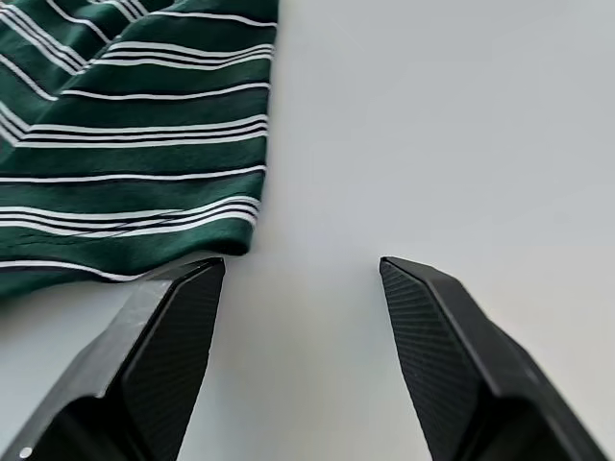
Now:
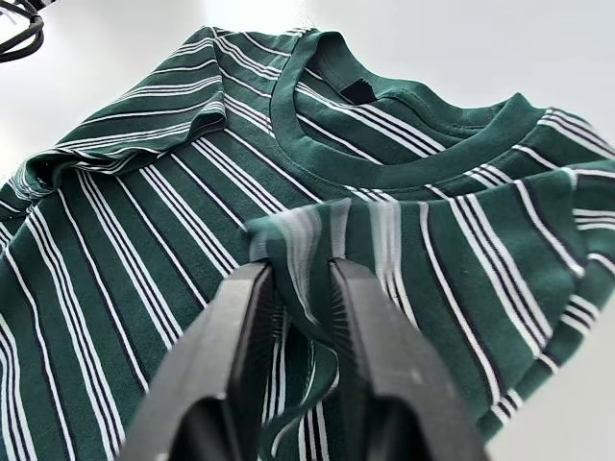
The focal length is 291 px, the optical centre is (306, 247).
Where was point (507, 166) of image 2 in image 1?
out of view
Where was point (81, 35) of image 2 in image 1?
out of view
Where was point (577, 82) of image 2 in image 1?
out of view
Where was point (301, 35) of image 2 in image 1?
out of view
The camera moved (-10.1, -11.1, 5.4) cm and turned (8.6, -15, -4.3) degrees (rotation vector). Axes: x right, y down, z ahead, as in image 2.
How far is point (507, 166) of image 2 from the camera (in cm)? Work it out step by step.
In image 1: out of view, so can't triangulate
Estimated depth ≈ 11.8 cm
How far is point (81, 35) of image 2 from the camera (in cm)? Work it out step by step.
In image 1: out of view, so can't triangulate
Estimated depth ≈ 36.9 cm
